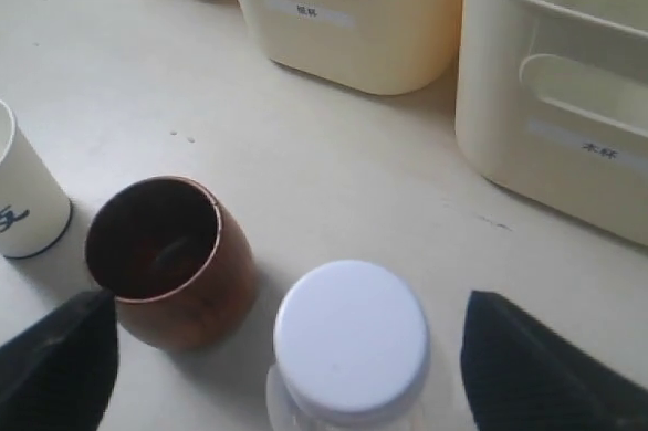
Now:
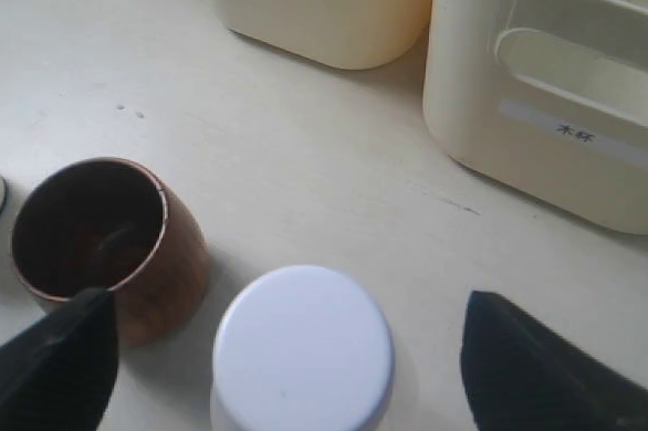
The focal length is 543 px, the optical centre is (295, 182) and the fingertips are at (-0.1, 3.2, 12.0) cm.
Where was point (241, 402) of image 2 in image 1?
[301, 372]
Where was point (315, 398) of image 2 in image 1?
[362, 370]
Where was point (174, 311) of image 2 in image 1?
[226, 316]
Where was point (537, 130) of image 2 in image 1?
[564, 149]
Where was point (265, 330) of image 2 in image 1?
[320, 313]
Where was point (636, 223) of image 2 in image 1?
out of view
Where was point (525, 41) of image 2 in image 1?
[550, 67]
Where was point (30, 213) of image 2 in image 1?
[102, 225]
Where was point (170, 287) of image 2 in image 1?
[223, 293]
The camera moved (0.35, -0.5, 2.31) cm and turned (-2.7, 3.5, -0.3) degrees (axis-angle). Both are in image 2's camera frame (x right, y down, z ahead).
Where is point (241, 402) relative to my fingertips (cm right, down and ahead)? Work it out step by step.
Match in image 1: (301, 372)
Lens distortion: small
Corrected for the turn = (301, 372) rotated by (2.7, -3.5, 0.3) degrees = (267, 344)
Shift in y = 344 - 402 = -58 px
Pixels from centre = 344 - 182 = 162 px
Depth = (focal length * move down - pixels from centre * move ahead) / shift = (543 * (-0.5) - 162 * 2.31) / (-58) = (-271.5 - 374.22) / (-58) = -645.72 / (-58) = 11.1 cm
Right of the camera = (x - centre x) * depth / focal length = (241 - 295) * 11.1 / 543 = -1.1 cm
Down from the camera = (y - centre y) * depth / focal length = (402 - 182) * 11.1 / 543 = 4.5 cm
Offset = (right, down, depth) - fingertips = (-1.1, 4.5, 11.1) - (-0.1, 3.2, 12.0) = (-1.0, 1.3, -0.9) cm
Would the fingertips close on that exact spot? yes
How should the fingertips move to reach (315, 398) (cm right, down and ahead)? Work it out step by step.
Match in image 1: (362, 370)
Lens distortion: small
Corrected for the turn = (362, 370) rotated by (2.7, -3.5, 0.3) degrees = (327, 341)
Shift in y = 341 - 398 = -57 px
Pixels from centre = 341 - 182 = 159 px
Depth = (focal length * move down - pixels from centre * move ahead) / shift = (543 * (-0.5) - 159 * 2.31) / (-57) = (-271.5 - 367.29) / (-57) = -638.79 / (-57) = 11.2 cm
Right of the camera = (x - centre x) * depth / focal length = (315 - 295) * 11.2 / 543 = 0.4 cm
Down from the camera = (y - centre y) * depth / focal length = (398 - 182) * 11.2 / 543 = 4.5 cm
Offset = (right, down, depth) - fingertips = (0.4, 4.5, 11.2) - (-0.1, 3.2, 12.0) = (0.5, 1.3, -0.8) cm
Would the fingertips close on that exact spot? yes
